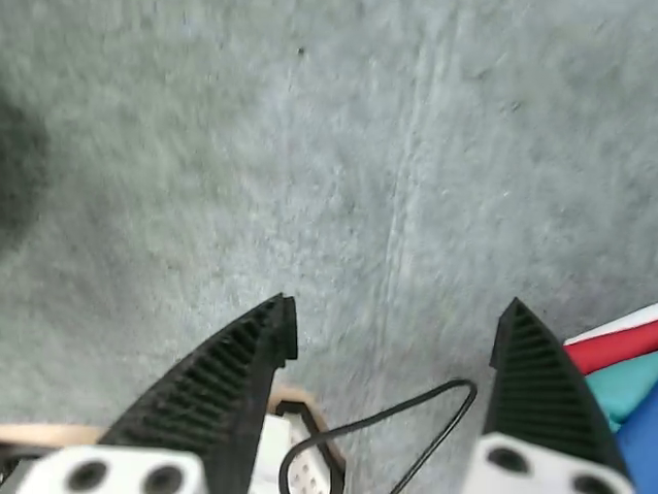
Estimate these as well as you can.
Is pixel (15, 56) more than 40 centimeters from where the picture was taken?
No.
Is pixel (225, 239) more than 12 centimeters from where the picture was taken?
Yes.
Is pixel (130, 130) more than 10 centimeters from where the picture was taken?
Yes.
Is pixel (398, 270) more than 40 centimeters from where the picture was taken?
No.
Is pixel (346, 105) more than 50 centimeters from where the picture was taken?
No.
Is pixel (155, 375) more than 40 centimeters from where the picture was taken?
No.
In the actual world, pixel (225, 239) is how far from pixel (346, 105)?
About 8.8 centimeters.
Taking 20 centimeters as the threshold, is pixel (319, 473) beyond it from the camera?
Yes.
